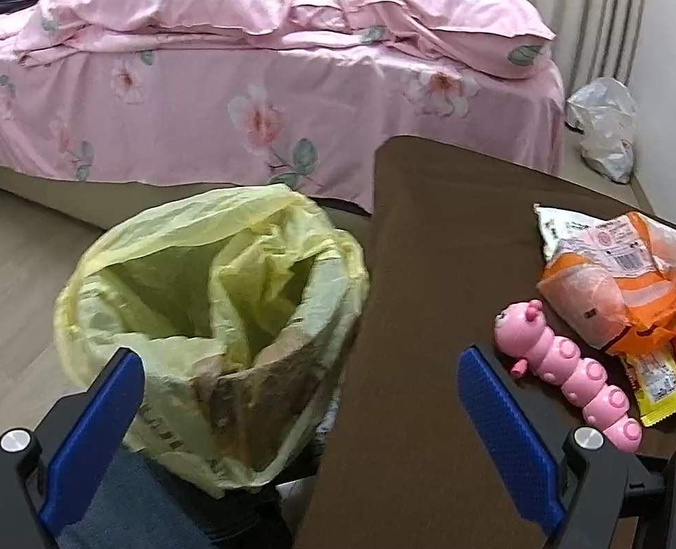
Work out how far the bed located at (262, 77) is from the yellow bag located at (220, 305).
around 443 millimeters
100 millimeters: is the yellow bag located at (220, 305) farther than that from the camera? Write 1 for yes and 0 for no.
1
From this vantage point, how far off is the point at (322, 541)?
around 173 millimeters
